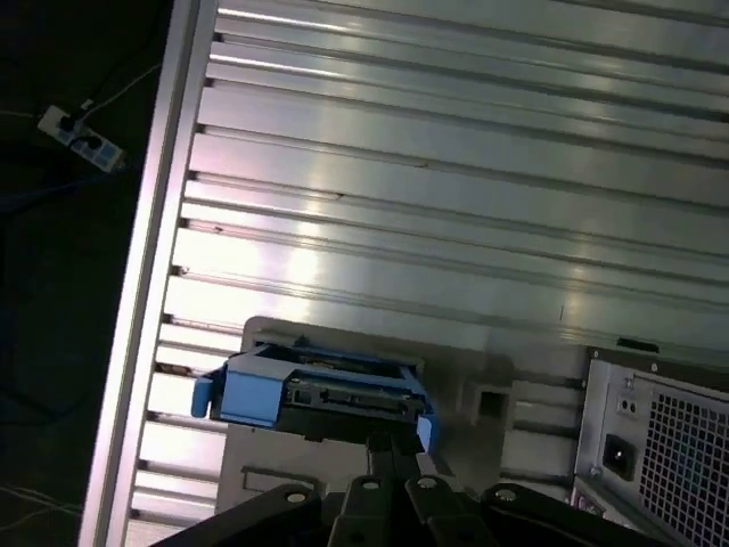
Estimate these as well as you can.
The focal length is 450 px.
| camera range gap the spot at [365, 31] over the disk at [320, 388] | 0.17 meters |
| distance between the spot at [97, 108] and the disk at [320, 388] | 1.32 meters |
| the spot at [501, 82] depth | 0.38 meters |
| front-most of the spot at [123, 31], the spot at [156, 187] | the spot at [156, 187] |
